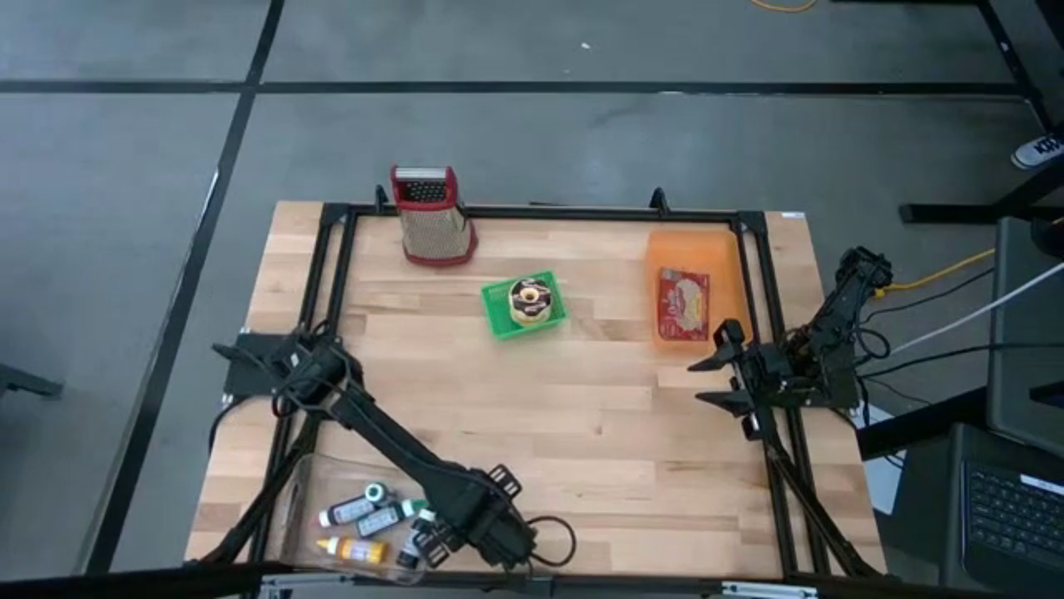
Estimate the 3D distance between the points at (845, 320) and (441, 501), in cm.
70.9
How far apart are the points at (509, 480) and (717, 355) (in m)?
0.386
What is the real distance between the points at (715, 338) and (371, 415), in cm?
57.2
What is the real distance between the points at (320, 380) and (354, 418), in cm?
8.3
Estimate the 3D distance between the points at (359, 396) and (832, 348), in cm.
65.7
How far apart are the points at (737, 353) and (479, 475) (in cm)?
44.5
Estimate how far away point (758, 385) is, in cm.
81.4
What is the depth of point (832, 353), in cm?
76.0
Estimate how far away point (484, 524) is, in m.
0.693
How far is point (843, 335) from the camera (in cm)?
78.0
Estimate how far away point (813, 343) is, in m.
0.778
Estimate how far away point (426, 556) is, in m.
0.783
